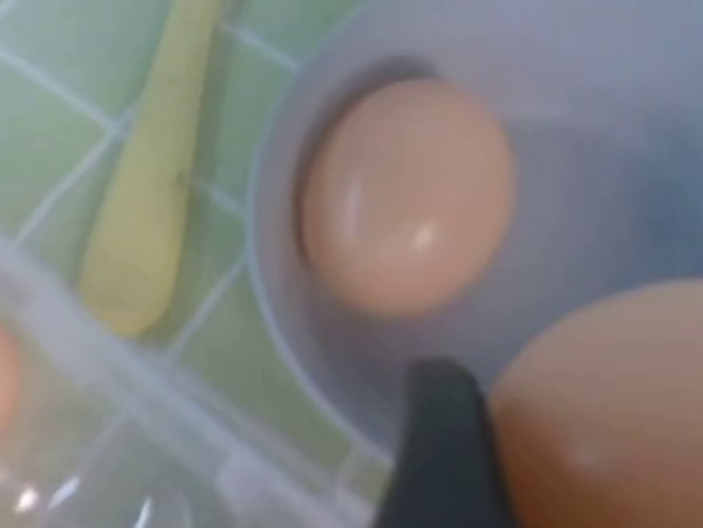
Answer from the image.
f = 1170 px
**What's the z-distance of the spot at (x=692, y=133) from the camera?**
26.9 cm.

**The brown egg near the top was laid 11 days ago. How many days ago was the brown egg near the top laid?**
It was laid 11 days ago.

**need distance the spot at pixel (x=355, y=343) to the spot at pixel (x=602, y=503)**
16.2 cm.

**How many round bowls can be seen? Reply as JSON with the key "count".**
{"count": 1}

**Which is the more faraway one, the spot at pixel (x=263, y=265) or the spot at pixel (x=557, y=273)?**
The spot at pixel (x=557, y=273).

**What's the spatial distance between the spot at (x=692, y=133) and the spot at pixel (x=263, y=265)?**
10.3 cm.

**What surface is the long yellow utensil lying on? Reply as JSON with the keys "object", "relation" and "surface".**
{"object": "yellow utensil", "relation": "on", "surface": "green tiled surface"}

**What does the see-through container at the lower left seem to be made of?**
Clear plastic

